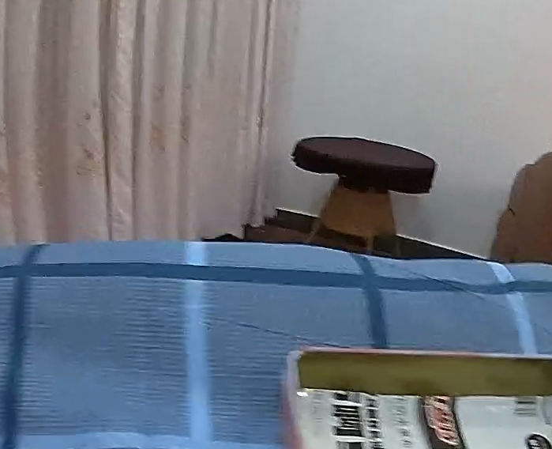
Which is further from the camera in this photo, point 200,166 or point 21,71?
point 200,166

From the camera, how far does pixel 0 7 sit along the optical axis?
2.951 feet

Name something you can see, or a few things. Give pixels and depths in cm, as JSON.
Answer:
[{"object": "pink tin box", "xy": [449, 371], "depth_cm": 24.8}, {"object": "dark stool", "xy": [366, 166], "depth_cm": 194.3}]

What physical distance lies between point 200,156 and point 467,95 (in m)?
1.339

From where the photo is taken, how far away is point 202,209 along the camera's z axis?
206.7cm

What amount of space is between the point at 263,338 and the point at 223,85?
1.875m

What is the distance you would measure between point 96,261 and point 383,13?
2.388 m

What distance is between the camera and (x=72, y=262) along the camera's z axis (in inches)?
10.77

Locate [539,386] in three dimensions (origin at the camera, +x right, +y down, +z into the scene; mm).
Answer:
(162, 91, 254)

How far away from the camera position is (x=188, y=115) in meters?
1.779

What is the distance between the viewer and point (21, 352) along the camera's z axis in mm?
238

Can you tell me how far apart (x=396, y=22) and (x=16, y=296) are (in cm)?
241.3

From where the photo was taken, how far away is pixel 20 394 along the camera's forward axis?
0.733ft

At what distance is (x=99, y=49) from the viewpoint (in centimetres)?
125.2

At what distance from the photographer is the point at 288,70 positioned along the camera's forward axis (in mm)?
2442

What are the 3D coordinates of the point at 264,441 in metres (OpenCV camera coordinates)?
(-0.006, 0.108, 0.227)

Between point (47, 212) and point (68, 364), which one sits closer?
point (68, 364)
